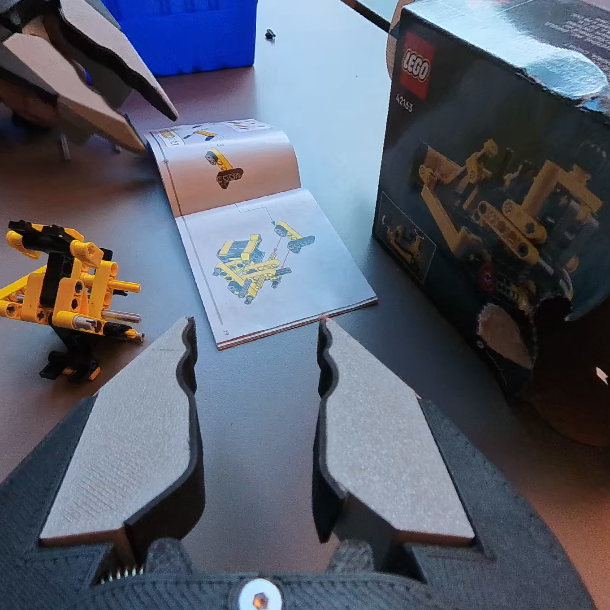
what is distance of the spot at pixel 181,310 to the camera
Measure in inches. Reply in plain English. -> From the viewpoint of this photo, the spot at pixel 181,310 is 8.4 inches away.
distance the spot at pixel 181,310 and the spot at pixel 226,421
Measure in inches. Reply in plain English. -> The straight-line distance between the spot at pixel 181,310 and the spot at pixel 226,421 is 3.1 inches.
What's the range from the camera to the spot at pixel 6,358 in inches? Reply in plain English. -> The z-distance from the camera to the spot at pixel 6,358 is 7.1 inches.
